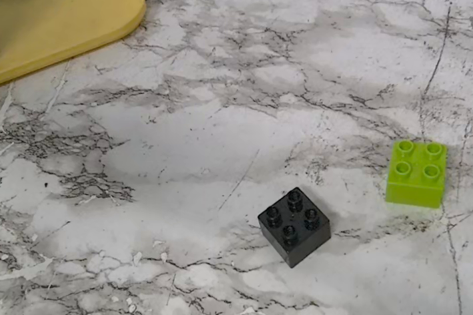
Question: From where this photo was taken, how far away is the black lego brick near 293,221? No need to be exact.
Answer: Approximately 27 cm.

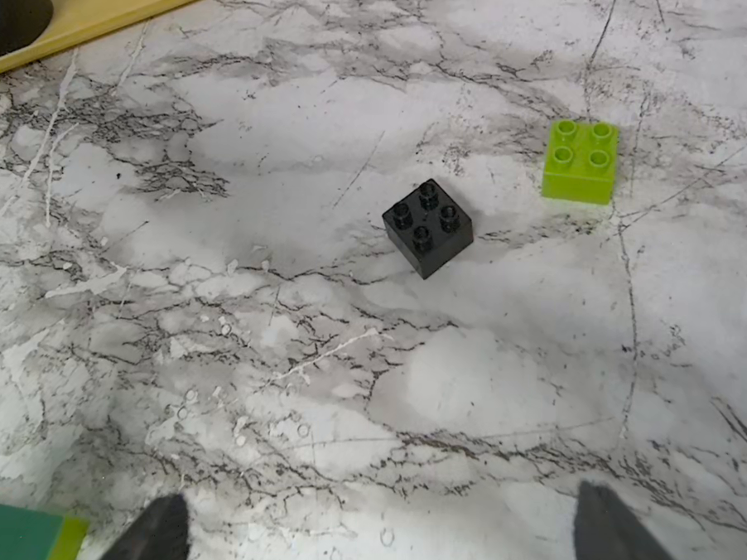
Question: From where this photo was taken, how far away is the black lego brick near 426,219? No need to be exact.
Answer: Approximately 27 cm.

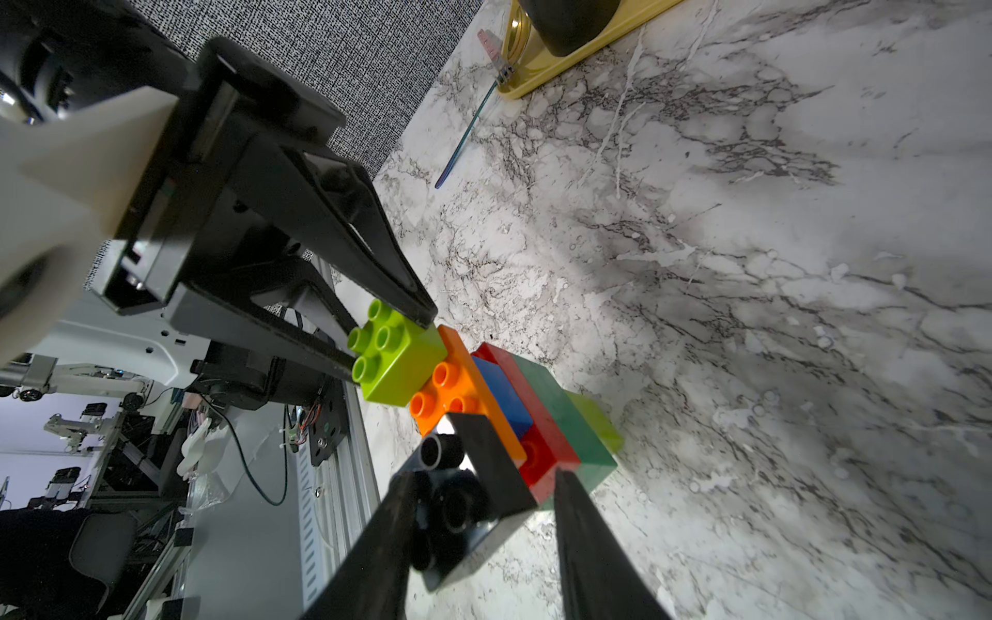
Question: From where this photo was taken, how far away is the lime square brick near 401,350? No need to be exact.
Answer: Approximately 13 cm.

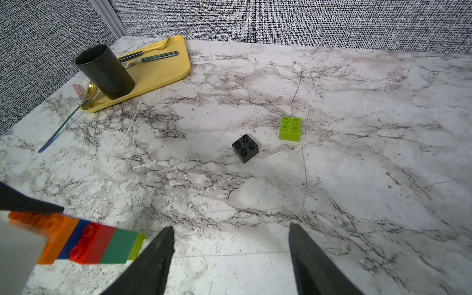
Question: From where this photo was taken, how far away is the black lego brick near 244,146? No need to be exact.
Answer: Approximately 27 cm.

